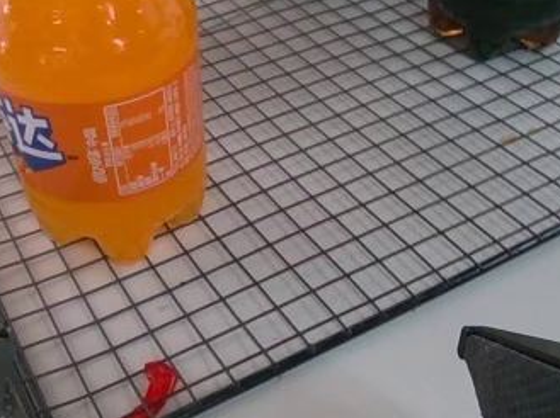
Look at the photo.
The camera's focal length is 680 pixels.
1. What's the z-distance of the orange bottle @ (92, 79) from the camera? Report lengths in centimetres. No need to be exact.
18
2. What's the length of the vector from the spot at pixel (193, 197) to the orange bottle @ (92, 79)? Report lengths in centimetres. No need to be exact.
6
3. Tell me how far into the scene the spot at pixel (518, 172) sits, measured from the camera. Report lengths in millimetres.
259
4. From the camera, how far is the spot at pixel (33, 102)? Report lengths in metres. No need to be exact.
0.18
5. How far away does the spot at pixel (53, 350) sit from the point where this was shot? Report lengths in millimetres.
201
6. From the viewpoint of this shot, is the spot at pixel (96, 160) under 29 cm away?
Yes.
